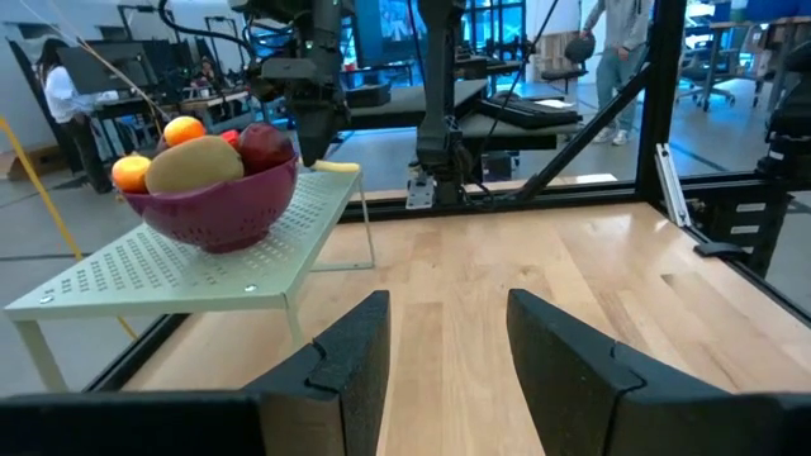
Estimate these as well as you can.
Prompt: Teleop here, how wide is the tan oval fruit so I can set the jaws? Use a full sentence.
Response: The real-world width of the tan oval fruit is close to 3.7 cm.

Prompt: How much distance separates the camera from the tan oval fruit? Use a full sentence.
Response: The z-distance from the camera to the tan oval fruit is 30.4 cm.

